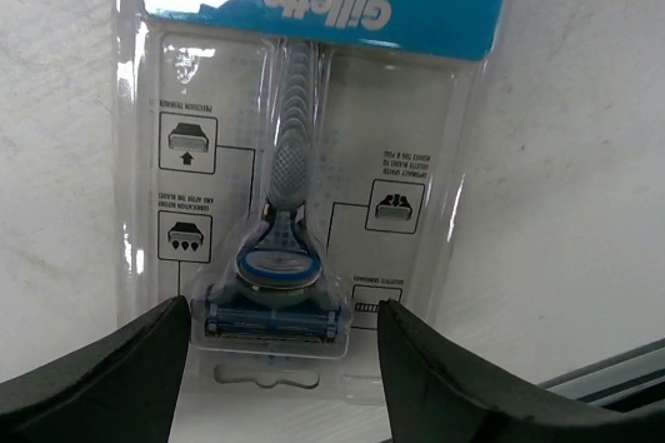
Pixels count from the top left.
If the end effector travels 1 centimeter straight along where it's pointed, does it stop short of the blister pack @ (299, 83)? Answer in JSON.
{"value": true}
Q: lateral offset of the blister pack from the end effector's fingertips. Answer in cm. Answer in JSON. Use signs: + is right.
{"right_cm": 0.4}
